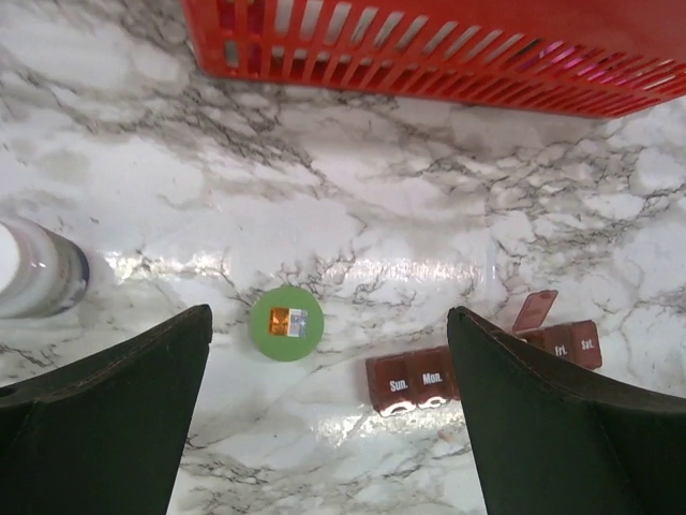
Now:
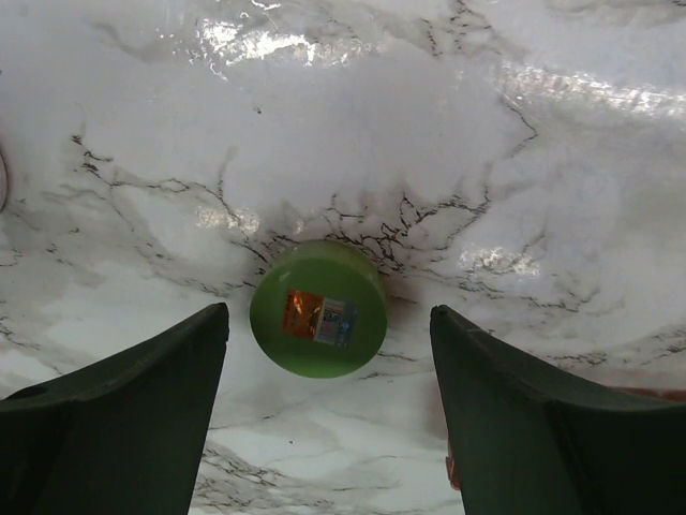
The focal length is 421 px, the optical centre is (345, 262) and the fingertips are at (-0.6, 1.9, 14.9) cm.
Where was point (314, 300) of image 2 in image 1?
[284, 312]
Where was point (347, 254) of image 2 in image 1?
[296, 288]
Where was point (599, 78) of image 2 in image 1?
[383, 202]
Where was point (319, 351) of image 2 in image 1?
[291, 344]
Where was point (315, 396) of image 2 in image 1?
[287, 392]
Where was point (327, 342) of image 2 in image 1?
[294, 335]
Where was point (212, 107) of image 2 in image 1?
[218, 229]
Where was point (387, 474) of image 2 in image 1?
[342, 445]
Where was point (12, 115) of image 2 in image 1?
[100, 243]
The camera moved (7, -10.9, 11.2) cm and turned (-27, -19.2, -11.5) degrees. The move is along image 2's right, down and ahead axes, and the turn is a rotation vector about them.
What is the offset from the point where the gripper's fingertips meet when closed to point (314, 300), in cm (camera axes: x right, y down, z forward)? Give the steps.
In image 1: (284, 312)
Lens distortion: small
With the camera's turn undone = (284, 312) rotated by (27, 19.2, 11.5) degrees = (441, 107)
Parallax in y = 107 - 300 = -193 px
Pixels from centre = 107 - 262 = -155 px
Depth = (focal length * move down - pixels from centre * move ahead) / parallax = (421 * (-10.9) - (-155) * 11.2) / (-193) = (-4588.9 - (-1736)) / (-193) = -2852.9 / (-193) = 14.8 cm
Right of the camera = (x - centre x) * depth / focal length = (314 - 345) * 14.8 / 421 = -1.1 cm
Down from the camera = (y - centre y) * depth / focal length = (300 - 262) * 14.8 / 421 = 1.3 cm
From the fingertips = (right, down, depth) - fingertips = (-1.1, 1.3, 14.8) - (-0.6, 1.9, 14.9) = (-0.5, -0.6, -0.1) cm
Would the fingertips close on that exact spot? yes
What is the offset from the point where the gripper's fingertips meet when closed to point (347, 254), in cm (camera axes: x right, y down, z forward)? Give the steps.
In image 1: (296, 288)
Lens distortion: small
With the camera's turn undone = (296, 288) rotated by (27, 19.2, 11.5) degrees = (460, 81)
Parallax in y = 81 - 254 = -173 px
Pixels from centre = 81 - 262 = -181 px
Depth = (focal length * move down - pixels from centre * move ahead) / parallax = (421 * (-10.9) - (-181) * 11.2) / (-173) = (-4588.9 - (-2027.2)) / (-173) = -2561.7 / (-173) = 14.8 cm
Right of the camera = (x - centre x) * depth / focal length = (347 - 345) * 14.8 / 421 = 0.1 cm
Down from the camera = (y - centre y) * depth / focal length = (254 - 262) * 14.8 / 421 = -0.3 cm
From the fingertips = (right, down, depth) - fingertips = (0.1, -0.3, 14.8) - (-0.6, 1.9, 14.9) = (0.7, -2.2, -0.1) cm
Would the fingertips close on that exact spot? no
